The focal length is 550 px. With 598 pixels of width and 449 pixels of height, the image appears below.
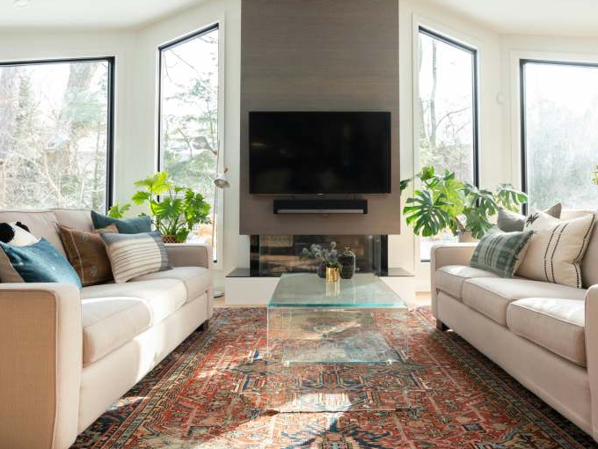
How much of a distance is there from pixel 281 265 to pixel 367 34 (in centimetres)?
243

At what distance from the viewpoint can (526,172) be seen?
19.4ft

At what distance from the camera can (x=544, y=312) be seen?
1.96 meters

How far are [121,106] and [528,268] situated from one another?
15.1 feet

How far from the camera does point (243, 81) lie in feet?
17.9

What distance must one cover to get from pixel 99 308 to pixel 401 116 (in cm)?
424

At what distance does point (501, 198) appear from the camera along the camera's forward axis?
17.7 ft

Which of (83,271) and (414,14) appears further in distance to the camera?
(414,14)

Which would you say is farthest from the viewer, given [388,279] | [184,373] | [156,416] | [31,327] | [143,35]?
[143,35]

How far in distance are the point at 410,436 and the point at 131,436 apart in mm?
969

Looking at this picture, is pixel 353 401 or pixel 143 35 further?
pixel 143 35

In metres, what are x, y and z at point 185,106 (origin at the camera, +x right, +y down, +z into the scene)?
(-1.19, -1.24, 5.95)

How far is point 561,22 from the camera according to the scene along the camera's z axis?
5567mm

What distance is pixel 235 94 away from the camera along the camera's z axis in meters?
5.64

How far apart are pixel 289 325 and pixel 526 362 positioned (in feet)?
3.46

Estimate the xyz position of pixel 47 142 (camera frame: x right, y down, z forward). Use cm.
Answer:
(-271, -88, 610)

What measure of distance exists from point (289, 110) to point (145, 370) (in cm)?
356

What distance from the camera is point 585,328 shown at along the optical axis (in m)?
1.66

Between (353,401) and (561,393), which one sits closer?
(561,393)

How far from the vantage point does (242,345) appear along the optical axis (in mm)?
3320

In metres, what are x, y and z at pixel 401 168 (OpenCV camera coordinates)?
(1.05, -0.57, 5.60)

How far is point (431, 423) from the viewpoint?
6.51ft

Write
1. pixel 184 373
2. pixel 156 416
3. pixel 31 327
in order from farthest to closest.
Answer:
pixel 184 373 → pixel 156 416 → pixel 31 327
